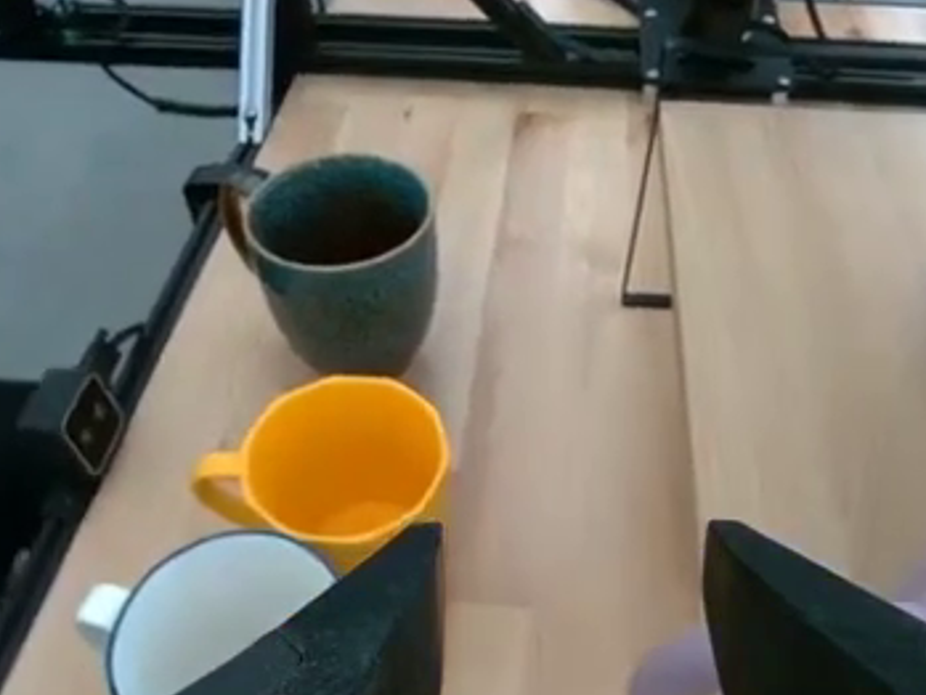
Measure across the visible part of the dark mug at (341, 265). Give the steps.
Real size ≈ 9.7 cm
Edges: (248, 265), (436, 265)
Apparent size = 436 − 248 = 188 px
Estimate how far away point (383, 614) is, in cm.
7.8
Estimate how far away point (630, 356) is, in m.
0.545
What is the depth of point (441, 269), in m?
0.596
